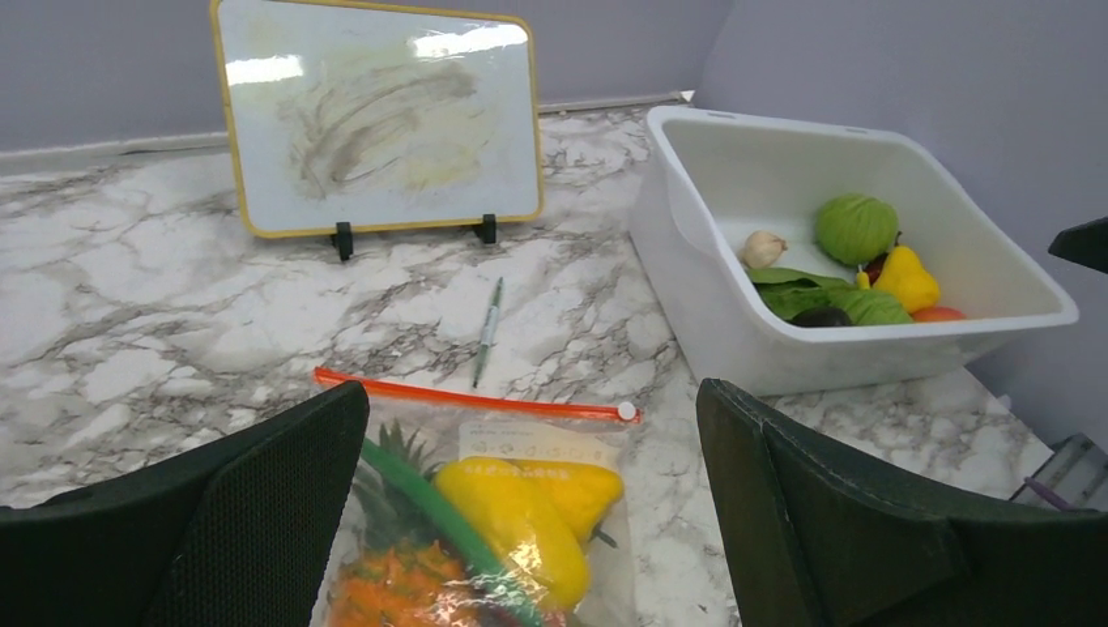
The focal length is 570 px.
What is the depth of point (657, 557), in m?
0.452
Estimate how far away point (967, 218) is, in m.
0.673
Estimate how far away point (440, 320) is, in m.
0.538
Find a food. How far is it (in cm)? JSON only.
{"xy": [856, 218], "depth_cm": 71.7}
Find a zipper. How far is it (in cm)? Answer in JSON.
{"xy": [601, 410], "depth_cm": 48.4}
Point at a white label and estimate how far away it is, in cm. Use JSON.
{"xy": [506, 440], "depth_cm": 40.3}
